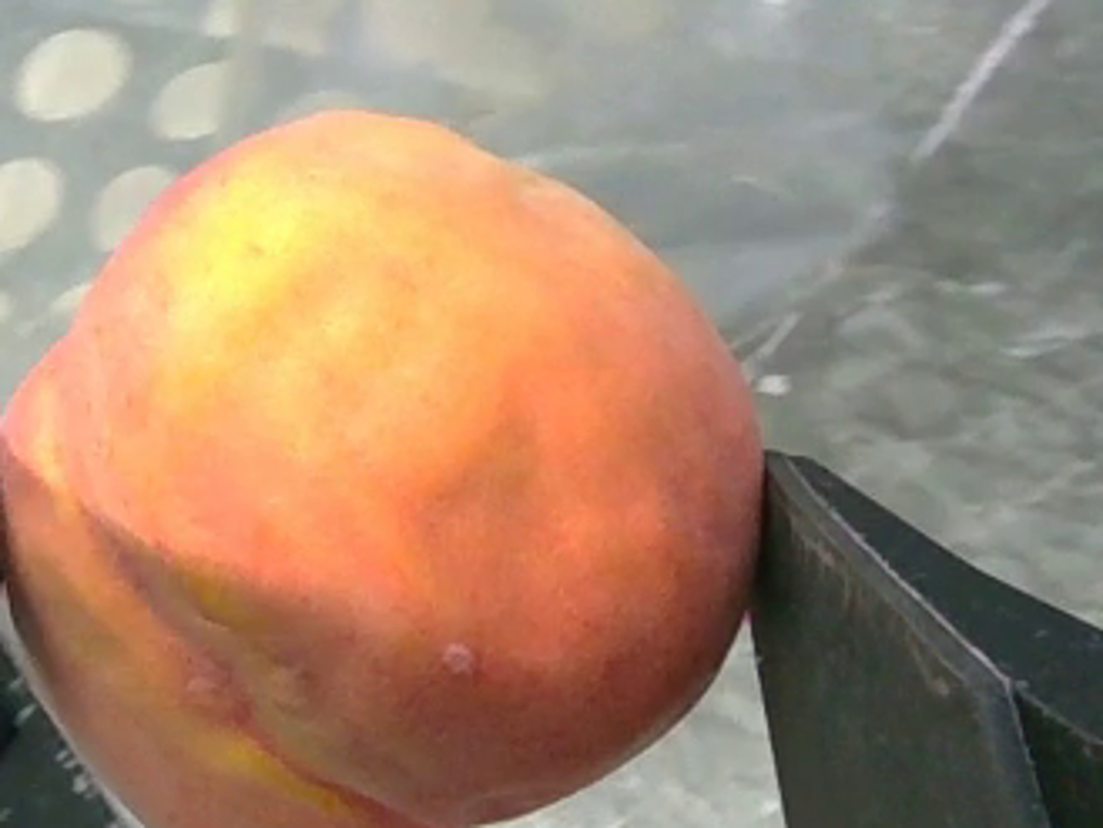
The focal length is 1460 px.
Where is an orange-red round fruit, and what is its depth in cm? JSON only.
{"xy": [373, 497], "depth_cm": 11.8}
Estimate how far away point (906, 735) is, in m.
0.097
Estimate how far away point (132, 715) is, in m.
0.127
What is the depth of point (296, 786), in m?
0.125
